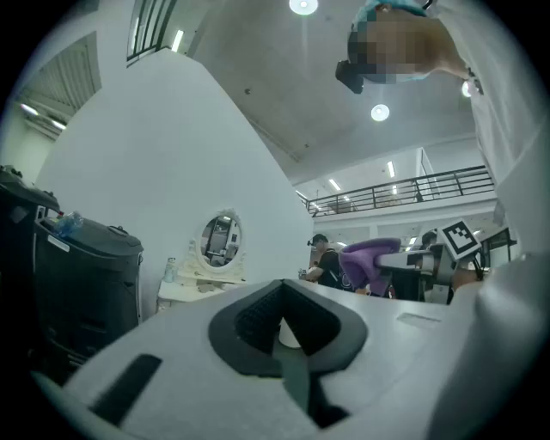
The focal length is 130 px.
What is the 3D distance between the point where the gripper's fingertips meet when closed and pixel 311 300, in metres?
0.038

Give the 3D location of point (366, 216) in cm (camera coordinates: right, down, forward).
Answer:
(261.0, -7.9, 341.8)

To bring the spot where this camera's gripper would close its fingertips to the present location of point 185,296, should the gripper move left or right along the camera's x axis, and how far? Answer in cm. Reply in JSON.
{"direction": "left", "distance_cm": 73.3}

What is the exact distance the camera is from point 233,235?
150.9 cm

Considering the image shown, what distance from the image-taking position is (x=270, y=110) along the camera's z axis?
3821 millimetres

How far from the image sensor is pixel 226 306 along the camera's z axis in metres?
0.067

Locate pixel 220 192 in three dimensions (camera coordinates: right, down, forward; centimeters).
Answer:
(-65.2, -30.5, 139.7)

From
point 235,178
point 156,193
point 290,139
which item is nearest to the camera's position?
point 156,193

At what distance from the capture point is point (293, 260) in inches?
83.49

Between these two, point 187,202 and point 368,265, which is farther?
point 187,202

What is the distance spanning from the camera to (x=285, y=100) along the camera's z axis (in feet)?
11.281

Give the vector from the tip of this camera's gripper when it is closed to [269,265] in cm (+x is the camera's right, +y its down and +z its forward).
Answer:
(-12.5, 59.3, 164.5)

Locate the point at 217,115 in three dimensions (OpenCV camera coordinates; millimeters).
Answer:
(-823, -1420, 1423)

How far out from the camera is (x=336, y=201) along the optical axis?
14.329 ft

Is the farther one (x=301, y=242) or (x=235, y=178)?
(x=301, y=242)

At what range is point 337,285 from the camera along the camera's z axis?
1.377m

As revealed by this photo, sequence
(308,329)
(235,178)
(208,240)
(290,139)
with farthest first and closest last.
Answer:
(290,139)
(235,178)
(208,240)
(308,329)

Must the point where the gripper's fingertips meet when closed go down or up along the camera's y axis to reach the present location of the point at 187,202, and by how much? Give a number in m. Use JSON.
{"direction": "up", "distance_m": 0.218}

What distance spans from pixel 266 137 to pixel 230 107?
365.0 centimetres

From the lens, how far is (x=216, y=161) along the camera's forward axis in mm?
1385

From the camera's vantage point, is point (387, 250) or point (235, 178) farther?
point (235, 178)

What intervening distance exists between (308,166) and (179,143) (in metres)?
5.352

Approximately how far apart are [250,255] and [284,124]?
486.0cm

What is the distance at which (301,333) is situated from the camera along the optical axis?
79 millimetres

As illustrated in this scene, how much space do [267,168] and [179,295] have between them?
1.906m

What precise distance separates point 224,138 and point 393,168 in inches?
241.04

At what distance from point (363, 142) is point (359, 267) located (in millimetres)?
5581
